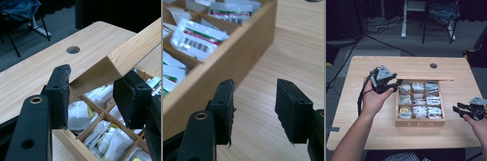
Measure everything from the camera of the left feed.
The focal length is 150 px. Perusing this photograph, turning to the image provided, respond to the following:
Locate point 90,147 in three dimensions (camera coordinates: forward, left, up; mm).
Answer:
(225, -16, -105)

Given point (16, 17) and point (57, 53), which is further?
point (16, 17)

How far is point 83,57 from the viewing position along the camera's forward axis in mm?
494

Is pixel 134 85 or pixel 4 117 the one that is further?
pixel 4 117

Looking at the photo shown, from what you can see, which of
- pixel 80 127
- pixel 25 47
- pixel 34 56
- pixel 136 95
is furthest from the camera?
pixel 25 47

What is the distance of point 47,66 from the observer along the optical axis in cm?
47.1

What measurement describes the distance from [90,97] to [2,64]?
1.561 meters

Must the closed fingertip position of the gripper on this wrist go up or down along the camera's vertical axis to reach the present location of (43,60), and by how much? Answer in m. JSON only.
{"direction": "up", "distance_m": 0.069}

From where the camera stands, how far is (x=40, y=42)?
183.8 centimetres

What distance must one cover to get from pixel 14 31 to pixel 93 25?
1.799m

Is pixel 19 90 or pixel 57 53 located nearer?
pixel 19 90

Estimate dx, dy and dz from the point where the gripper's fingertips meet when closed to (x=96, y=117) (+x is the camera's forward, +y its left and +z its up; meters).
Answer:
(0.139, -0.017, -0.062)

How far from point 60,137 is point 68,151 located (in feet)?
0.127

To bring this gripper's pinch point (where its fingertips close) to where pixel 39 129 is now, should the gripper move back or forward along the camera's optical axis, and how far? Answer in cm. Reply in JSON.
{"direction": "back", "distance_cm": 5.5}

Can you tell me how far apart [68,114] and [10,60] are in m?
1.566

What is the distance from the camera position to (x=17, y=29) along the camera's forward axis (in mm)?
2130

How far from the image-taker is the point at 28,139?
5.2cm

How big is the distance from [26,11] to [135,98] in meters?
1.605

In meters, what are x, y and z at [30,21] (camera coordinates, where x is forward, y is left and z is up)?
(2.221, 0.762, 0.895)

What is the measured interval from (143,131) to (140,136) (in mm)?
13

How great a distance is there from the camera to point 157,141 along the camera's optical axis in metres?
0.071

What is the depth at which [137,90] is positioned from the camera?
0.249 feet

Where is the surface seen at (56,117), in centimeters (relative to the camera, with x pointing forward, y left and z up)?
(8.5, 1.4, -2.2)

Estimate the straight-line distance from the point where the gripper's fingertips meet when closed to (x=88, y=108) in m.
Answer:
0.173

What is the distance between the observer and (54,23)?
2216 mm

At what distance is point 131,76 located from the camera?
8.9 cm

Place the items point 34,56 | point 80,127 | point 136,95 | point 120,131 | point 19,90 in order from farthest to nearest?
point 34,56 → point 19,90 → point 80,127 → point 120,131 → point 136,95
